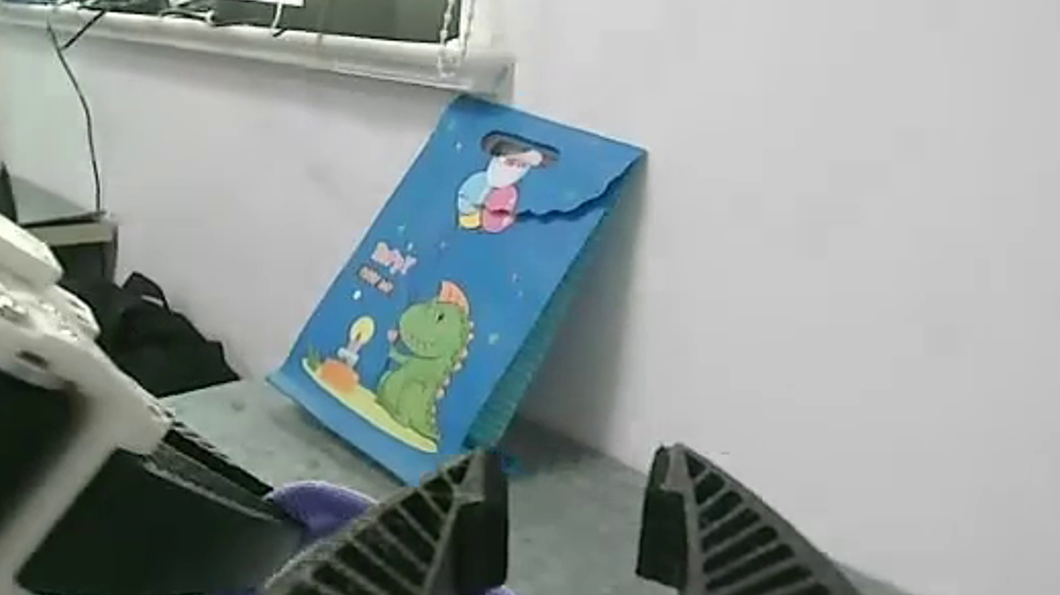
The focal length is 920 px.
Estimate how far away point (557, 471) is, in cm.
60.1
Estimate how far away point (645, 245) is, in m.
0.59
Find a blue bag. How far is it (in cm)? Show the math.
Location: (465, 292)
Edges: (360, 450), (558, 124)
Size in pixels = sqrt((558 - 360)**2 + (450 - 124)**2) = 381 px
True size ~ 25.1 cm
Distance = focal length * true size / size in pixels = 920 * 25.1 / 381 = 60.6 cm
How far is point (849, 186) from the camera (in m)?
0.50
